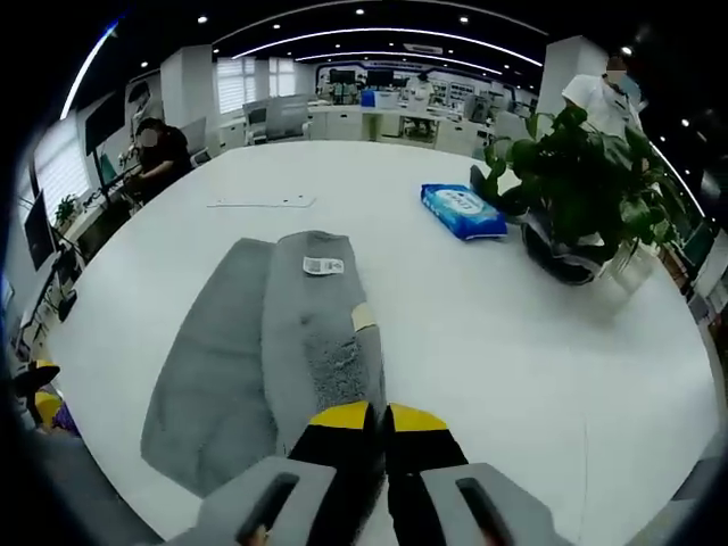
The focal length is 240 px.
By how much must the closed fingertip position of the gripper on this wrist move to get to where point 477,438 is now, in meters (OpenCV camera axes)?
(0.082, 0.078, 0.051)

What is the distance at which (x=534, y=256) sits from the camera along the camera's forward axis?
37.1 cm

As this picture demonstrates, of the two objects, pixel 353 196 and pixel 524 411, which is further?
pixel 353 196

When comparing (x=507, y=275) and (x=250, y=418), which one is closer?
(x=250, y=418)

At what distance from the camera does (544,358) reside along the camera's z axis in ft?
0.769

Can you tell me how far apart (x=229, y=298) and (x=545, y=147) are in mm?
522

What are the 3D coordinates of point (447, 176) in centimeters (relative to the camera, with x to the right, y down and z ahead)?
(20.1, -32.8, 59.8)

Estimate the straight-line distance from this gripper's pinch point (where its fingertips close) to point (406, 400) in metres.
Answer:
0.091

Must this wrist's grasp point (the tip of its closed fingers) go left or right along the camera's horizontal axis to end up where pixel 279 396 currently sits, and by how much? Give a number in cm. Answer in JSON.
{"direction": "left", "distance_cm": 8.2}

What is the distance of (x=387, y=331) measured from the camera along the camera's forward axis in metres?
0.257

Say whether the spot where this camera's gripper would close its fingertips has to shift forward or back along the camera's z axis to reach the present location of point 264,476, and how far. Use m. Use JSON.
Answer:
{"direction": "back", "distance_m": 0.079}

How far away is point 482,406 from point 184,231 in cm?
60.0

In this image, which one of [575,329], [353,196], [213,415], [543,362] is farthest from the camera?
[353,196]

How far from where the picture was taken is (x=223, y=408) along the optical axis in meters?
0.180

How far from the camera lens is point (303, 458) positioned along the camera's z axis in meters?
0.061

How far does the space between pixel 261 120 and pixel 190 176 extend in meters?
1.844

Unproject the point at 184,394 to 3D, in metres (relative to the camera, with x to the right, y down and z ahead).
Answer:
(-0.206, 0.108, 0.181)

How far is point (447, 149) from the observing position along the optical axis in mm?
2106

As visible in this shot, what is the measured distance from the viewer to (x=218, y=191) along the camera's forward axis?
51.5 cm

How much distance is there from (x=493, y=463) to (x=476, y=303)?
0.639ft

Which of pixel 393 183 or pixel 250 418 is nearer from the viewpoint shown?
pixel 250 418

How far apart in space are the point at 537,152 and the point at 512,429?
0.400 metres

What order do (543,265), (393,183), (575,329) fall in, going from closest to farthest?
(575,329), (543,265), (393,183)

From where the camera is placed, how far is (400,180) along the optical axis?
0.548 meters

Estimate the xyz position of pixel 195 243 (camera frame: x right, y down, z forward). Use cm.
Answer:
(-34.2, -9.4, 35.4)

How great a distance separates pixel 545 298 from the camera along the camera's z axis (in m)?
0.304

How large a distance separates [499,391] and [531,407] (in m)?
0.045
